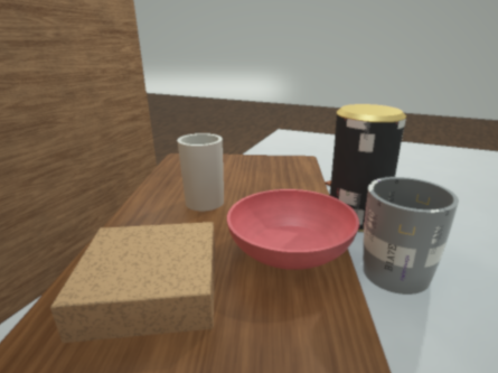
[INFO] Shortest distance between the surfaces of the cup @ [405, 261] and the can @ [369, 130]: 0.031 metres
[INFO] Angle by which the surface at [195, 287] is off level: 0°
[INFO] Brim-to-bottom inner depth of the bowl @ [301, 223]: 0.032 metres
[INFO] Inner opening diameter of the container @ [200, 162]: 0.042 metres
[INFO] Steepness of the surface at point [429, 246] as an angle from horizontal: 87°
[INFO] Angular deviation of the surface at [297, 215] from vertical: 46°
